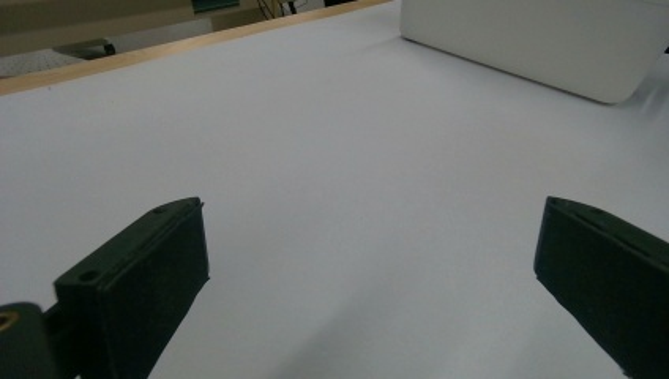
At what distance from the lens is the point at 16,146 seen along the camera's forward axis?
246 mm

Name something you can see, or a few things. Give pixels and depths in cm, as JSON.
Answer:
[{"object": "bin wall", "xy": [537, 40], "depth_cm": 33.8}]

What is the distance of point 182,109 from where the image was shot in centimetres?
29.2

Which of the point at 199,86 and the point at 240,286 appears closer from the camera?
the point at 240,286

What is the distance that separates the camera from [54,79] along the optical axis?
34.7 centimetres

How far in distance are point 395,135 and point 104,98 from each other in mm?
257

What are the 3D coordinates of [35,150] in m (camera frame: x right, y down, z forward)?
(-0.214, -0.028, 0.243)

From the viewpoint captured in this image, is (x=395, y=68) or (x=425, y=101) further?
(x=395, y=68)

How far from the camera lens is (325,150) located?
25.7 centimetres

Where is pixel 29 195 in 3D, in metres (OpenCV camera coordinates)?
(-0.189, 0.003, 0.210)

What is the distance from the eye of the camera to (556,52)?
333 millimetres

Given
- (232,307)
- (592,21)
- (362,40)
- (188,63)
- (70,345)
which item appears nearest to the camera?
(70,345)

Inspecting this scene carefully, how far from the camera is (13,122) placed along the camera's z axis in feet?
0.880

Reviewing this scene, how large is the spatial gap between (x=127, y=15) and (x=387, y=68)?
4.239 ft

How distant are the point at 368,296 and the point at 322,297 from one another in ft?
0.074

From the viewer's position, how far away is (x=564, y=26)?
31.8 centimetres

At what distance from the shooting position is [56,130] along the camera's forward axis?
262 mm

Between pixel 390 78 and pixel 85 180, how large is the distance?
11.08 inches
